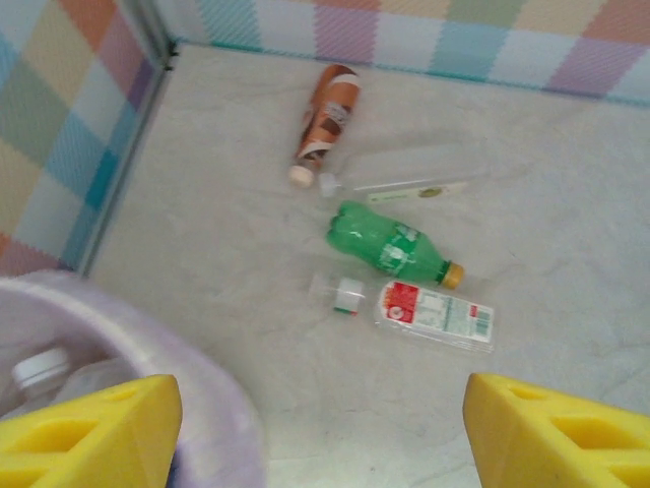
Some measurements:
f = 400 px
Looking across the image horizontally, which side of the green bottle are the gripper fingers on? Left.
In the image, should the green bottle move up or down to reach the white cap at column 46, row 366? Down.
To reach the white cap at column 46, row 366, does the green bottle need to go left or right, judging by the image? Left.
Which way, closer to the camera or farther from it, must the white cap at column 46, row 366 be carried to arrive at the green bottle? Farther.
